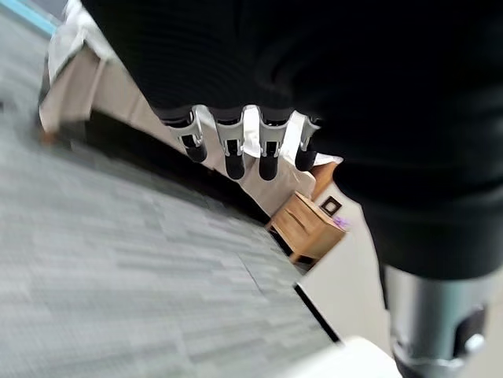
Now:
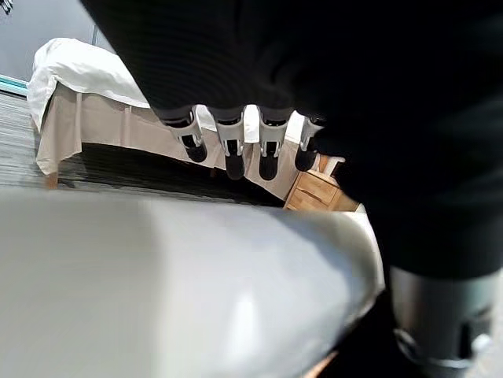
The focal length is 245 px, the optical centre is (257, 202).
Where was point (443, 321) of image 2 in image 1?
on the gripper
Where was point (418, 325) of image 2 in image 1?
on the gripper
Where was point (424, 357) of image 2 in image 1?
on the gripper
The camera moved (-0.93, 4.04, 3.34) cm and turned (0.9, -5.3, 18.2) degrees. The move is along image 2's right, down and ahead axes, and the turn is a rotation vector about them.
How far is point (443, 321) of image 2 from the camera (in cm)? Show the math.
In image 1: it moves with the camera, so can't triangulate
Estimated depth ≈ 5.9 cm
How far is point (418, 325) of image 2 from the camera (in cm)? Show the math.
In image 1: it moves with the camera, so can't triangulate
Estimated depth ≈ 6.3 cm
